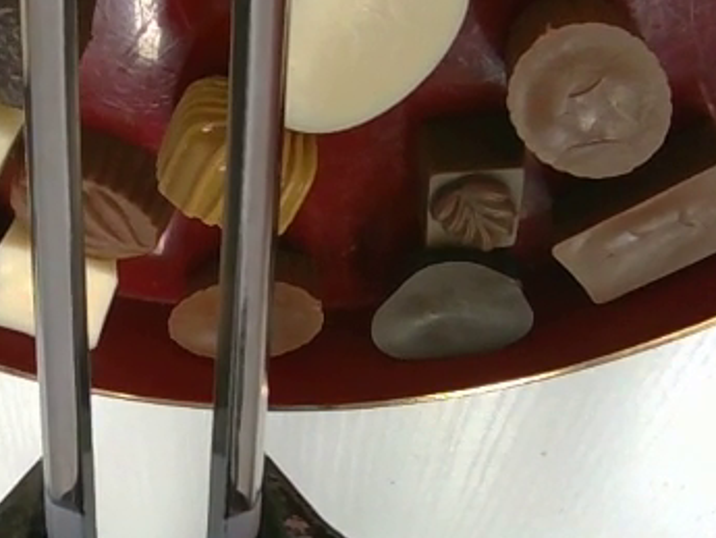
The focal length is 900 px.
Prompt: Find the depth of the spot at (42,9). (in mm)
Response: ~88 millimeters

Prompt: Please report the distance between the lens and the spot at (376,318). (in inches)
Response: ~8.0 inches

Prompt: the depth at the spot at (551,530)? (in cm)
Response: ~30.3 centimeters

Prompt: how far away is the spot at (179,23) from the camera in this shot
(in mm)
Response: ~170 millimeters

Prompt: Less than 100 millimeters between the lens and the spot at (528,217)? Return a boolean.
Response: false

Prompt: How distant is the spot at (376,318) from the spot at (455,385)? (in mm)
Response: ~24 millimeters

